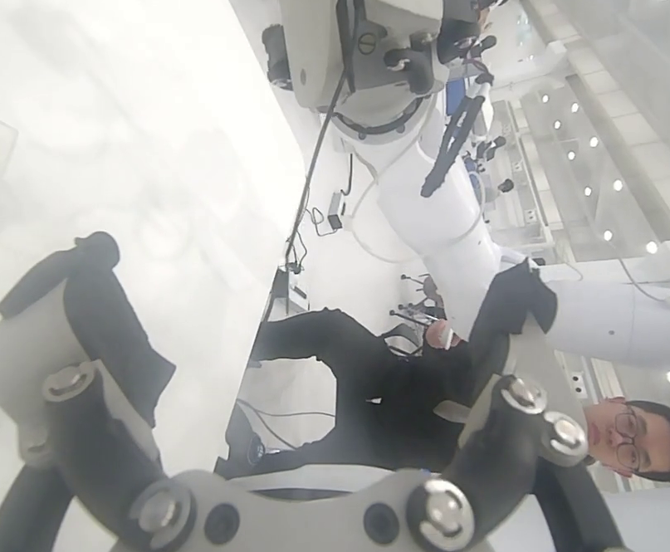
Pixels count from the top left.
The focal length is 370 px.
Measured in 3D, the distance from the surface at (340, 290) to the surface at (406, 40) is 252.5 centimeters.
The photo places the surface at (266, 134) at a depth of 52.2 centimeters.
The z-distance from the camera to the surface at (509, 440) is 7.6 centimeters.
